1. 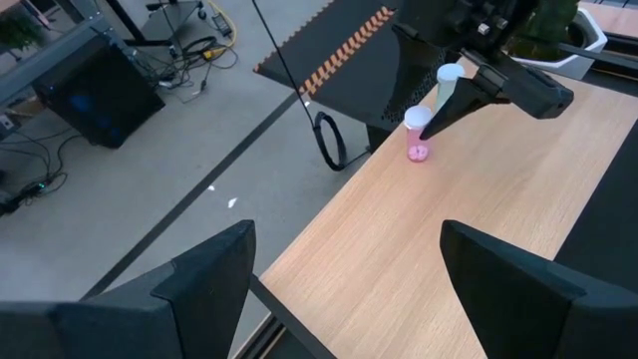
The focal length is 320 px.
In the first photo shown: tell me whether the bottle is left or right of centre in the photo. right
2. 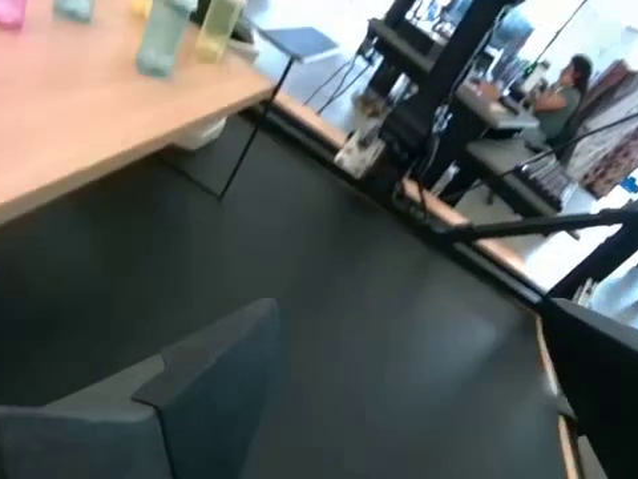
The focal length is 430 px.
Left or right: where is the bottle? left
